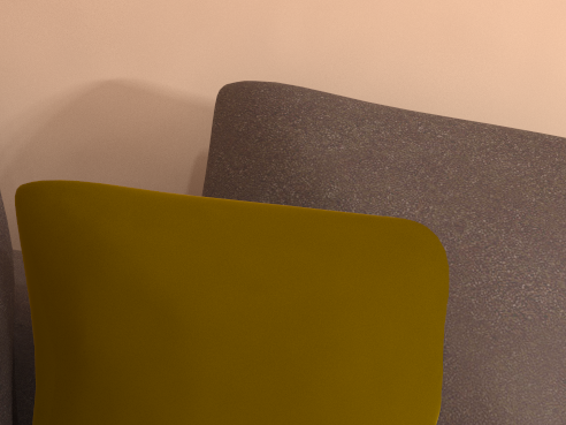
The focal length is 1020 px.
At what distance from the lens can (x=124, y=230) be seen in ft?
3.98

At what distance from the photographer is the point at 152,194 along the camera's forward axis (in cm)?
128

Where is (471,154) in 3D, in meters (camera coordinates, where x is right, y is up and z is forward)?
(0.26, 0.08, 1.43)

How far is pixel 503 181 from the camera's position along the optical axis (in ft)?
4.58

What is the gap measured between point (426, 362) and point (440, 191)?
0.24 metres

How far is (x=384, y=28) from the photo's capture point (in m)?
1.74

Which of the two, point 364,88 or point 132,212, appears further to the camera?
point 364,88

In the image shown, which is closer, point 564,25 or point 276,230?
point 276,230

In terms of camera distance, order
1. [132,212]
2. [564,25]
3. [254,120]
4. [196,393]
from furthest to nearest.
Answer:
1. [564,25]
2. [254,120]
3. [132,212]
4. [196,393]

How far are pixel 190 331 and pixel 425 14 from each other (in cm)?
81

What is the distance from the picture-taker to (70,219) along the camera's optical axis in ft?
4.05

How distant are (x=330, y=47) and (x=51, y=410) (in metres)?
0.83

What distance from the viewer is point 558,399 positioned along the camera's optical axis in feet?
4.20

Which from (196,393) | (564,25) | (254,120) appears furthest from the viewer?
(564,25)

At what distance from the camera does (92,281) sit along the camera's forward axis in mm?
1201

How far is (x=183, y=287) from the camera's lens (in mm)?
1182

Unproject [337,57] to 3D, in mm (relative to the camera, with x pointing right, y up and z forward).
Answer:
(92, 262, 1760)

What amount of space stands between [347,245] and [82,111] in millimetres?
731

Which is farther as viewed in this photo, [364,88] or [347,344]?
[364,88]

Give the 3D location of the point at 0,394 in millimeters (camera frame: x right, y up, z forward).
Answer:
(-390, -251, 1376)

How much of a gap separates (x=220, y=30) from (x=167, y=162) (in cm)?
25

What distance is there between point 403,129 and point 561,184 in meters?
0.23

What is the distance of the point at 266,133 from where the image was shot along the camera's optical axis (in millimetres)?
1483
